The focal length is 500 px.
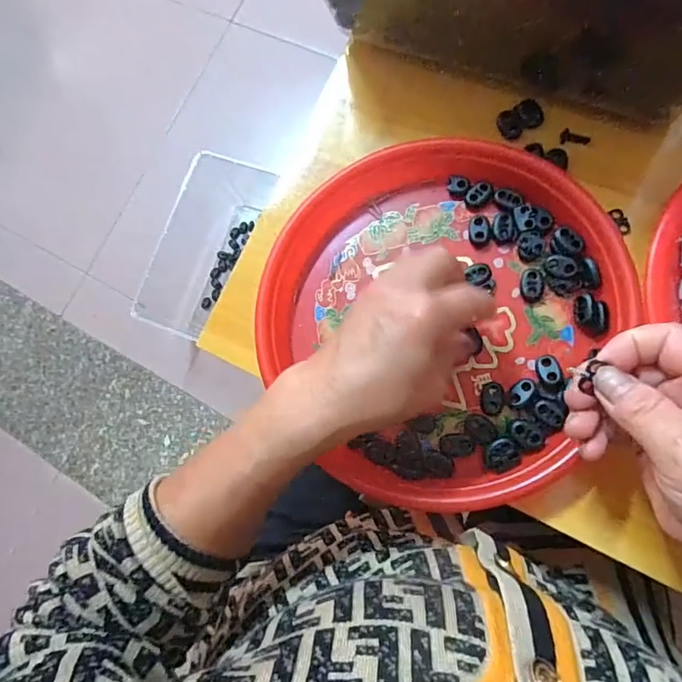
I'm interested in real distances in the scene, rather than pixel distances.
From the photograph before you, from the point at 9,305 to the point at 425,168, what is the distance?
1061mm

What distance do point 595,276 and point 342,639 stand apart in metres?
0.254

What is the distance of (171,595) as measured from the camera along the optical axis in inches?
10.22

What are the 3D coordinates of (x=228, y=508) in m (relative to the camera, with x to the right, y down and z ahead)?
(-0.059, 0.087, 0.259)

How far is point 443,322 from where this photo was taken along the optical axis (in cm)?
25.3

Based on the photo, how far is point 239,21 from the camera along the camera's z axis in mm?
1040

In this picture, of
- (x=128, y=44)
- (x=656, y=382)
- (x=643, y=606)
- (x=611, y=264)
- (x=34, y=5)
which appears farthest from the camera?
(x=128, y=44)

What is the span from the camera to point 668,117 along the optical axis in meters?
0.327

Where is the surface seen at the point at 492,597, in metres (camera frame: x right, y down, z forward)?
(0.069, 0.116, 0.224)

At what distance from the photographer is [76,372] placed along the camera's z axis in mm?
995

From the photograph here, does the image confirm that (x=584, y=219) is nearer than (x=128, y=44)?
Yes

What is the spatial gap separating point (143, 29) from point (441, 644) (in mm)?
1768

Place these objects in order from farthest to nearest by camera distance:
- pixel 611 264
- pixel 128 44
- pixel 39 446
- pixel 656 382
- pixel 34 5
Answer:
1. pixel 128 44
2. pixel 34 5
3. pixel 39 446
4. pixel 611 264
5. pixel 656 382

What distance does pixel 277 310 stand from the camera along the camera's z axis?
13.82 inches

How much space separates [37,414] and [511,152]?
103.5 cm

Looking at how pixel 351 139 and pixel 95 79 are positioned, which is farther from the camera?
pixel 95 79

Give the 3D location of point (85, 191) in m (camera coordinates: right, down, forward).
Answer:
(-0.822, -0.481, 1.594)

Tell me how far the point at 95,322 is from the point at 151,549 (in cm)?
86.4

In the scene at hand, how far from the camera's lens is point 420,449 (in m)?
0.329

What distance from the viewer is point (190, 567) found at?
26.4cm

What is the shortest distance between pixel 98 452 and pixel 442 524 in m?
0.810

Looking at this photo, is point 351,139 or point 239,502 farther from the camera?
point 351,139

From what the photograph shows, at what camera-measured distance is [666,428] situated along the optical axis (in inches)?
8.36
